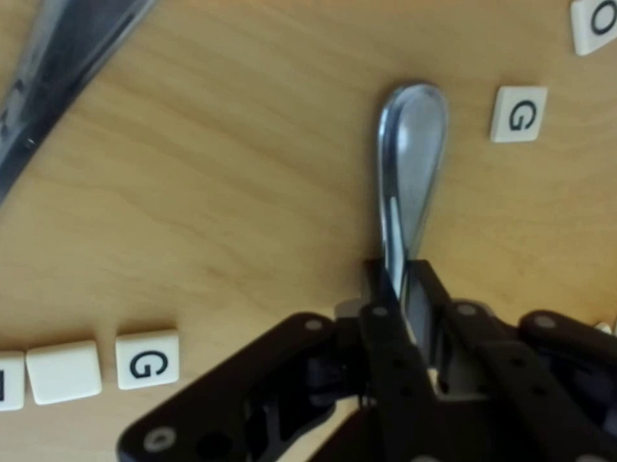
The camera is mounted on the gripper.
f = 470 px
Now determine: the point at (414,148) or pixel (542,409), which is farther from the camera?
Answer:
point at (414,148)
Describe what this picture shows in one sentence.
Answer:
A black robotic gripper is over a light wooden surface with a shiny metal utensil between its jaws, white letter tiles scattered around and another shiny object at the upper left.
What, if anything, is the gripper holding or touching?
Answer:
It is gripping a shiny metal utensil with a rounded handle end.
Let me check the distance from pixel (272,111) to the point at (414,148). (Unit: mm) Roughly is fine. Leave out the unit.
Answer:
47
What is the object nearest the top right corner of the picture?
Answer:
A white tile with the letter O
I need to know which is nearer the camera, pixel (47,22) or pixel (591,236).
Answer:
pixel (47,22)
